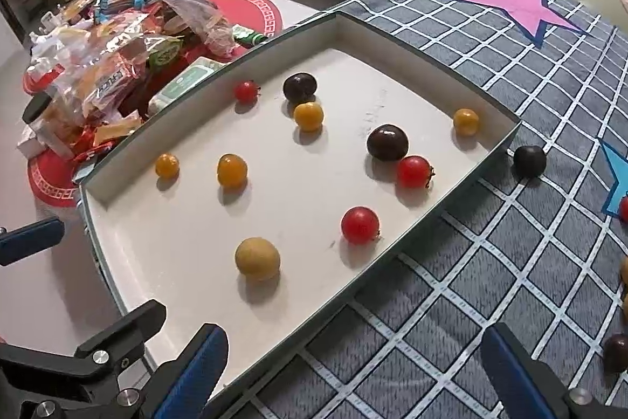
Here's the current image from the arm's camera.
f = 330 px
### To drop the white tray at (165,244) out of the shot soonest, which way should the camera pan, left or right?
right

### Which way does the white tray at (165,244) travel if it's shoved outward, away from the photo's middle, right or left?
left

